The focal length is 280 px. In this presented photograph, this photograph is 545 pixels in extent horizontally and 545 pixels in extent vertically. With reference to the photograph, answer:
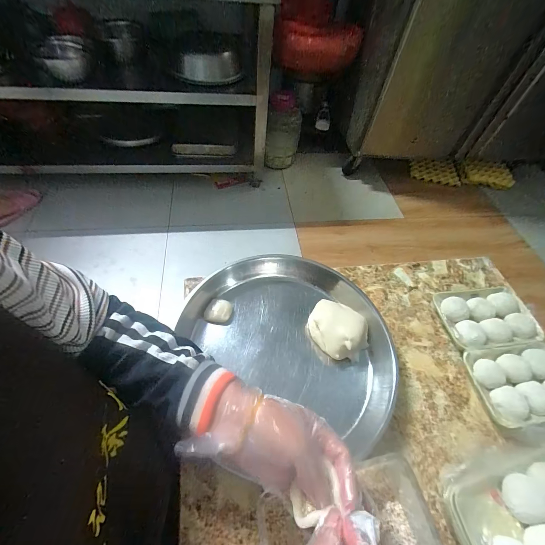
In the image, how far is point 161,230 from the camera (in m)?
1.288

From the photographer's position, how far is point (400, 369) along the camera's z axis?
476mm

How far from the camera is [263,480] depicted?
25.4 cm

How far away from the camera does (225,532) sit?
0.336m

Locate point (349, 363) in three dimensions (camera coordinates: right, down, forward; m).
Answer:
(0.130, 0.153, 0.471)

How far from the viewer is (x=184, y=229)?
1.300 m

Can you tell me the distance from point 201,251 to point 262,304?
853 mm

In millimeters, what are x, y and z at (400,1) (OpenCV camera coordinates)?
(397, -842, 865)

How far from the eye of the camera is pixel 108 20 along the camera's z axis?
121.3 cm

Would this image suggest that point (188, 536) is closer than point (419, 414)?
Yes

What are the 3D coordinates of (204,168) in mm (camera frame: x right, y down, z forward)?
(-347, -531, 1416)

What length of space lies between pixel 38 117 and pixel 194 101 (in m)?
0.713

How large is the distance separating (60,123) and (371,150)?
1.497m

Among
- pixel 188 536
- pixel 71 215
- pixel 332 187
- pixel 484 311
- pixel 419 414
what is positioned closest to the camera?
pixel 188 536

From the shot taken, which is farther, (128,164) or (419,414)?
(128,164)

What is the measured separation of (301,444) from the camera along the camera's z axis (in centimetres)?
24.2

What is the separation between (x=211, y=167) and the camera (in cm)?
141.1

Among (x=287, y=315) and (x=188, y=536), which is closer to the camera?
(x=188, y=536)

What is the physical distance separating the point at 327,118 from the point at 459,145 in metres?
0.736

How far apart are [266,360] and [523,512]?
374 mm

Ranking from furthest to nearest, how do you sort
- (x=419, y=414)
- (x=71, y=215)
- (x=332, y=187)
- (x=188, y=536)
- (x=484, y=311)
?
(x=332, y=187) → (x=71, y=215) → (x=484, y=311) → (x=419, y=414) → (x=188, y=536)

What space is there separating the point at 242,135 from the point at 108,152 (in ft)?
2.164

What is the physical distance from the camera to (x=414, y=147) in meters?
1.450
